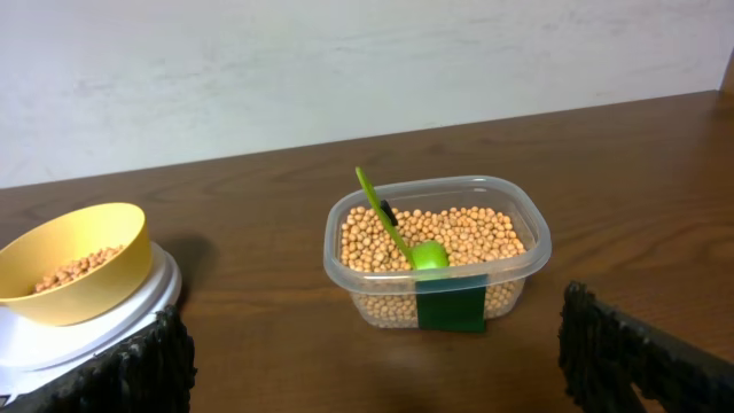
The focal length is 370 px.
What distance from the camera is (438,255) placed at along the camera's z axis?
274mm

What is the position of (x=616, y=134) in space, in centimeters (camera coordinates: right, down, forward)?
(34.1, -9.4, 49.8)

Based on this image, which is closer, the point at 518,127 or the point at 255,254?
the point at 255,254

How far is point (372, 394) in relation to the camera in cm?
24.7

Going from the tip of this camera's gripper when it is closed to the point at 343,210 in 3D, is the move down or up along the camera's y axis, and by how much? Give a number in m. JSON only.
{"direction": "up", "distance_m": 0.030}

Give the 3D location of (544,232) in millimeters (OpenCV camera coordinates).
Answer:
(120, 19, 247)

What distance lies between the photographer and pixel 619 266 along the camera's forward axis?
1.009 feet

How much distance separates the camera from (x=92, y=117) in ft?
1.910

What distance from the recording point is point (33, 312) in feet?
0.869

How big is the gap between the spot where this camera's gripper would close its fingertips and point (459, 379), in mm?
185

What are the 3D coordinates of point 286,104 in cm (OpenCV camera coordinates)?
(-12.0, -15.4, 57.7)

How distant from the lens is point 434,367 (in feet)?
0.842

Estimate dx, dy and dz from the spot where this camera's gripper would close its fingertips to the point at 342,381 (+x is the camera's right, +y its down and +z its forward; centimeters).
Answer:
(-1.5, 8.8, 16.3)

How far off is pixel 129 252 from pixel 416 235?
0.760ft

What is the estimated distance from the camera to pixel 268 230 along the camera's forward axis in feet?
1.395

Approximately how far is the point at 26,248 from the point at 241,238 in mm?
184

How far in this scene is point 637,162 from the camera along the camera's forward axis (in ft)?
1.426

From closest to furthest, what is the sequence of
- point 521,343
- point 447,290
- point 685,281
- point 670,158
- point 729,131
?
point 447,290, point 521,343, point 685,281, point 670,158, point 729,131

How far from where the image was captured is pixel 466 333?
0.276 metres

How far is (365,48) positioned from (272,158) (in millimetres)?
219

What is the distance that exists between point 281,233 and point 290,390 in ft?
0.628

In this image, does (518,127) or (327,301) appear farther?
(518,127)

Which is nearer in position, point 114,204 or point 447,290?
point 447,290

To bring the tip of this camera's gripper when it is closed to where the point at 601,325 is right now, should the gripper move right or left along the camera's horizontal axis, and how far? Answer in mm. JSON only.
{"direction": "right", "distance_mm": 50}

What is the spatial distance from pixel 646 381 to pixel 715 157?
0.509 metres

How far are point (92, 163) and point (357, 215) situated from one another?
55.6cm

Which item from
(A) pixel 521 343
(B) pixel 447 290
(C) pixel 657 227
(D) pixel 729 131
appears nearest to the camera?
(B) pixel 447 290
